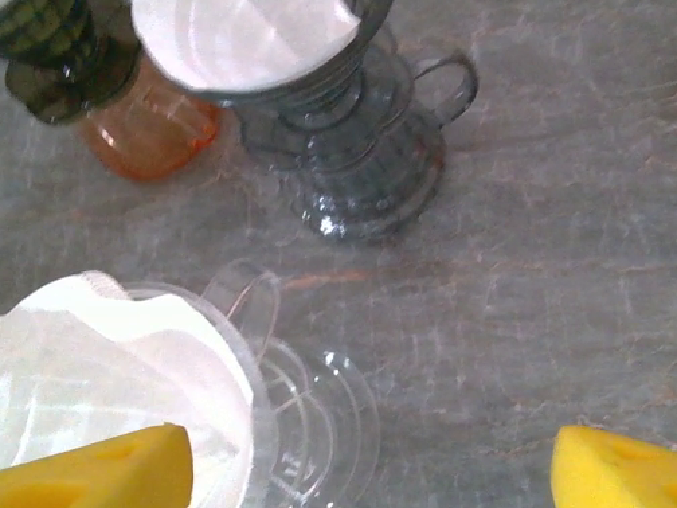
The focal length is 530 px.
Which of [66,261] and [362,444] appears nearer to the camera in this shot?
[362,444]

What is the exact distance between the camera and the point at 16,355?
7.12 inches

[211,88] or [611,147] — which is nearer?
[211,88]

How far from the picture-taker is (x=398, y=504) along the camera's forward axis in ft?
0.969

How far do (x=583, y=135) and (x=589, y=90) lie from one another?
0.108 ft

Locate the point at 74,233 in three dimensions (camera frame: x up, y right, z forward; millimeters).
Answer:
(16, -202, 414)

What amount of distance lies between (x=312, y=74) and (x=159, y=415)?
0.476 feet

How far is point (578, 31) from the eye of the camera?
1.139 ft

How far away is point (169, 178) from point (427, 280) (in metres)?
0.212

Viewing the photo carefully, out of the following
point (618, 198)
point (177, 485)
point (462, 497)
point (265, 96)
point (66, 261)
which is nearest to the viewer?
point (177, 485)

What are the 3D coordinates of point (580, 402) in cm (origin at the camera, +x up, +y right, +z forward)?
(-8.3, 13.5, 28.4)

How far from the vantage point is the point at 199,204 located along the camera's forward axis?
1.280ft

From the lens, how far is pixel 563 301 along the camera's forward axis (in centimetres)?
30.1

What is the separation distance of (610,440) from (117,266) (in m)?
0.374

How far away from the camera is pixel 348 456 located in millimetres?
311

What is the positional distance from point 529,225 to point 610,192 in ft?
0.172

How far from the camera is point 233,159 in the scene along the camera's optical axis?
393 mm

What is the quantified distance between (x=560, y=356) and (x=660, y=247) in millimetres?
87

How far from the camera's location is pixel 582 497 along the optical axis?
80mm

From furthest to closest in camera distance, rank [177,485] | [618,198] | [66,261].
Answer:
[66,261], [618,198], [177,485]

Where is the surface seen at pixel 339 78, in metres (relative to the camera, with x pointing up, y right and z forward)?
(0.067, 0.000, 0.202)

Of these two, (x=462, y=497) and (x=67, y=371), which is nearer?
(x=67, y=371)

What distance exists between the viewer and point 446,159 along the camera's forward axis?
1.139 ft
